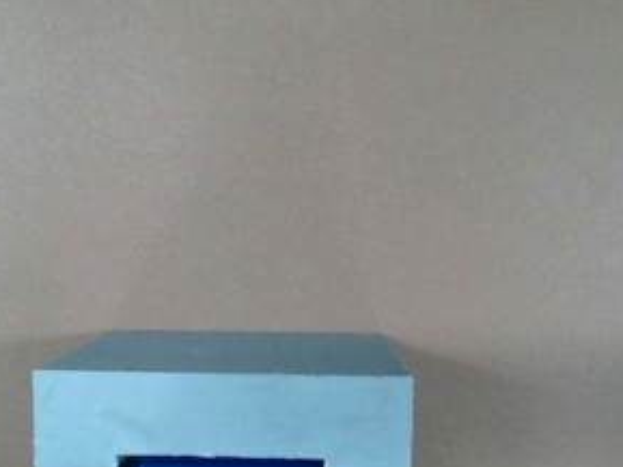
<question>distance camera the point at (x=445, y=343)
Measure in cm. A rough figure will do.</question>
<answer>Roughly 27cm</answer>
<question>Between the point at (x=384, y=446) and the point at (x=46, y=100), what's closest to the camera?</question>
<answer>The point at (x=384, y=446)</answer>
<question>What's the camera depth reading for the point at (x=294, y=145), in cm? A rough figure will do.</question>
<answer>Roughly 27cm</answer>
